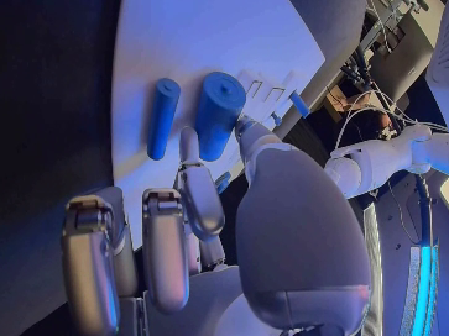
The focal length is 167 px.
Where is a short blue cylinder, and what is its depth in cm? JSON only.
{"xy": [216, 115], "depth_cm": 10.7}
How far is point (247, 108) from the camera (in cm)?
17.1
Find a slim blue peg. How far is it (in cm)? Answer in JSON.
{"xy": [162, 118], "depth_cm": 9.2}
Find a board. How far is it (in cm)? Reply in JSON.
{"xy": [195, 14], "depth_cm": 7.2}
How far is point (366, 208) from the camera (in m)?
2.429
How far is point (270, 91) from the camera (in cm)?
16.3
